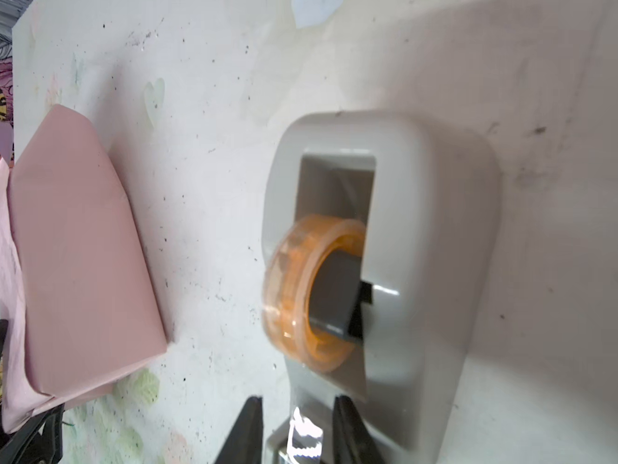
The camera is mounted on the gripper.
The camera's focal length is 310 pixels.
Question: Determine the left-right offset of the grey tape dispenser at (429, 278) from the fingertips.
Answer: 2.9 cm right, roughly.

